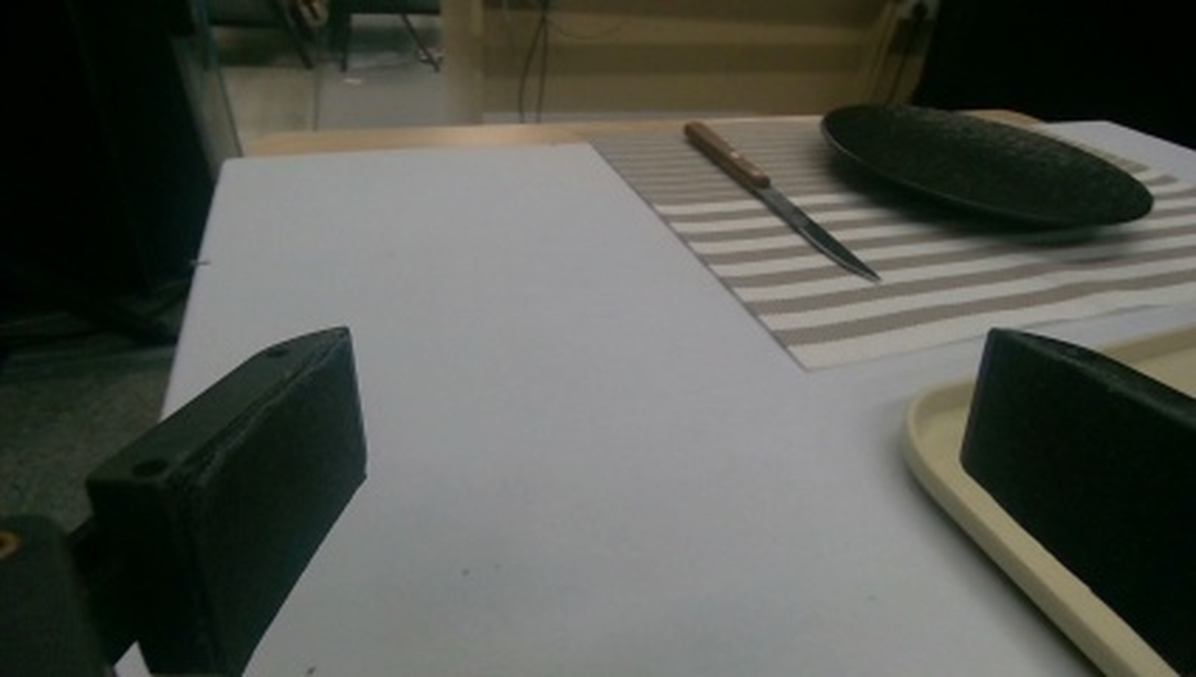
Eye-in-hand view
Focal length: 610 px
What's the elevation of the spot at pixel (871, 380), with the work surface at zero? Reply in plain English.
Measured up from the work surface, the spot at pixel (871, 380) is at 0.0 cm.
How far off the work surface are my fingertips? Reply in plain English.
The tool tip's height over the work surface is 8.5 cm.
